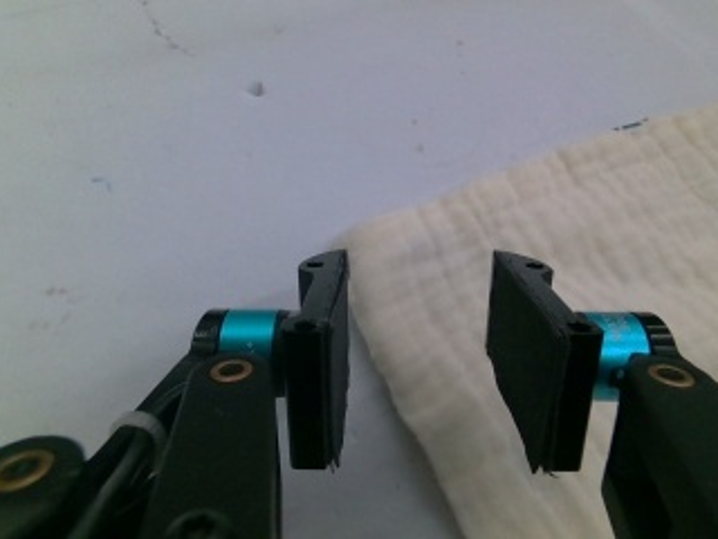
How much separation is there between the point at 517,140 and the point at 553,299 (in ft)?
0.342

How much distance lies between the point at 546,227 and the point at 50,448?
0.138m

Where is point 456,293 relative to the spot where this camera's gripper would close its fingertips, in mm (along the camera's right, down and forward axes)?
(14, -1, 22)

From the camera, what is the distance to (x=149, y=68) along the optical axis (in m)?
0.165

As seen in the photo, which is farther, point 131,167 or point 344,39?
point 344,39

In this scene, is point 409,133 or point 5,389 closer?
point 5,389

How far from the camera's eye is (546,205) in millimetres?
156

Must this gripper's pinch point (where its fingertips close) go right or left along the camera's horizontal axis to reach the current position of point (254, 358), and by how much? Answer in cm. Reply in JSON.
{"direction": "left", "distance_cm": 2.8}

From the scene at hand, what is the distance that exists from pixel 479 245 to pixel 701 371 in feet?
0.265

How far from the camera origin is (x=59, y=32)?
0.169 meters

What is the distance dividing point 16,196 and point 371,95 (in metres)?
0.113

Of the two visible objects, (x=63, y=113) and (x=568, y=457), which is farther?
(x=63, y=113)

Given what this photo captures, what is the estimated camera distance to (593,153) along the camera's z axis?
17.1 cm

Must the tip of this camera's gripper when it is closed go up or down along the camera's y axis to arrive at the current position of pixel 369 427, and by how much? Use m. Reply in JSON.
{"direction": "down", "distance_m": 0.030}

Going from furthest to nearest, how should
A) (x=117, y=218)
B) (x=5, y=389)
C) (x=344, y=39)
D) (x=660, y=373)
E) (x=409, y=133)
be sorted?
(x=344, y=39) → (x=409, y=133) → (x=117, y=218) → (x=5, y=389) → (x=660, y=373)

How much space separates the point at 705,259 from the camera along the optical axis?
0.502 feet

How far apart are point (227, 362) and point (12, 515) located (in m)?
0.030

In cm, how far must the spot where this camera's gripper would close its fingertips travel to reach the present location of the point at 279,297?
3.7

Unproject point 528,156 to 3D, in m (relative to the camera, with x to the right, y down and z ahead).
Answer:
(0.059, -0.039, 0.167)

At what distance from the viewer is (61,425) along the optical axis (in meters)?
0.106

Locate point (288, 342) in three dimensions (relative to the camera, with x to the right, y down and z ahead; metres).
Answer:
(-0.011, 0.011, 0.074)

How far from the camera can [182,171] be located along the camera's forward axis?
0.145 meters

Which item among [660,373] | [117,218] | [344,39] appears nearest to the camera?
[660,373]

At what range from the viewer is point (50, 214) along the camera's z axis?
0.434 ft

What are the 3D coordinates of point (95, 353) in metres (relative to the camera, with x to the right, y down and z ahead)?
(-0.062, 0.020, 0.115)

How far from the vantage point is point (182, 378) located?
2.95 inches

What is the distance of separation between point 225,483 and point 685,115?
21.7cm
